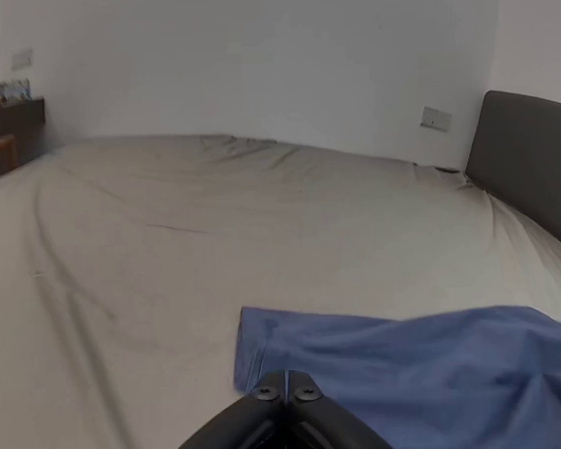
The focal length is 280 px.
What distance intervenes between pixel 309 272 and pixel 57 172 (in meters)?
0.83

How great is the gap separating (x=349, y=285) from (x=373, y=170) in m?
0.77

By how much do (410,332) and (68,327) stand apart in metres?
0.40

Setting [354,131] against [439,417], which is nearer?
[439,417]

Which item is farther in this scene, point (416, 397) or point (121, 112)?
point (121, 112)

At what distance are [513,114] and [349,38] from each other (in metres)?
0.82

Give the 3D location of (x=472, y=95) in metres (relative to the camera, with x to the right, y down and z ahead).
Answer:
(0.993, -0.700, 1.177)

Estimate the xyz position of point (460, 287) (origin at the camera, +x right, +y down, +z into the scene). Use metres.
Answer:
(0.304, 0.102, 0.409)

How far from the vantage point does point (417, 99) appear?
120.0 cm

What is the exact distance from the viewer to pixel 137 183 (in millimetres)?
657

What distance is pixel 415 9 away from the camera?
100.0cm

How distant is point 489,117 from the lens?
111.3 cm

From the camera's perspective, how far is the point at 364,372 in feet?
0.80

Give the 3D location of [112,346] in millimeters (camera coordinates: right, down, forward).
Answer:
(-176, 122, 243)

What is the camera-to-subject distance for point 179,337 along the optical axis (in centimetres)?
27.2

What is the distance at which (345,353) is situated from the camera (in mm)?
274

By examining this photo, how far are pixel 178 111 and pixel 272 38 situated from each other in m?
0.53

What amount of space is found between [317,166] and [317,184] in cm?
20.7

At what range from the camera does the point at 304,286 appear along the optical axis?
0.38 metres

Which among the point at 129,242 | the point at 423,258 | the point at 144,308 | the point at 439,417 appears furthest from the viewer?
the point at 423,258

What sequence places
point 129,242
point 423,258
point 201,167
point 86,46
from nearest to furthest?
1. point 129,242
2. point 423,258
3. point 201,167
4. point 86,46

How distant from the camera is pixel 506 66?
0.99 metres
